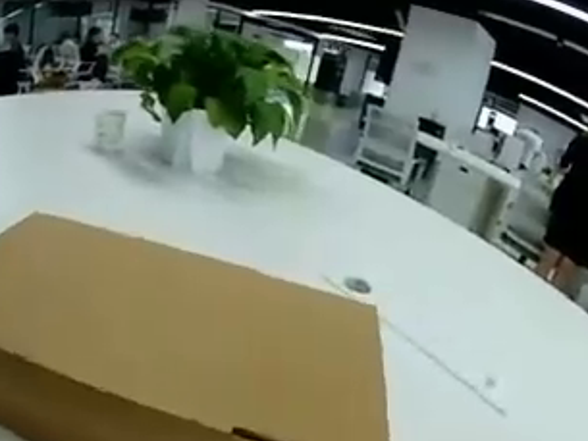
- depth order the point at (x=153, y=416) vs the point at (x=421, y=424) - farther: the point at (x=421, y=424)
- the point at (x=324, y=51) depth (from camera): 591.4 cm
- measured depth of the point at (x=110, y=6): 551.3 cm
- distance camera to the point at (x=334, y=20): 569.9 cm
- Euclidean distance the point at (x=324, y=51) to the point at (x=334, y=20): 52.9 cm
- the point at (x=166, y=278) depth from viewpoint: 26.3 cm
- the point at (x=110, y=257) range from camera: 26.8 cm
